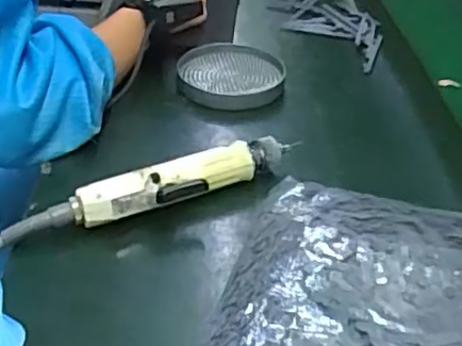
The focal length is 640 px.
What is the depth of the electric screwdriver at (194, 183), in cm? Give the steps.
Edge pixels: (73, 211), (292, 146)
Physical size across the line of sight ≈ 18.5 cm
Apparent size = √((292 - 73)² + (211 - 146)²) = 228 px
Depth = focal length × physical size / apparent size = 640 × 18.5 / 228 = 51.9 cm
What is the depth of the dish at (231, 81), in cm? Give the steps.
Edge pixels: (176, 77), (286, 77)
Physical size across the line of sight ≈ 11.9 cm
Apparent size = 286 - 176 = 110 px
Depth = focal length × physical size / apparent size = 640 × 11.9 / 110 = 69.2 cm
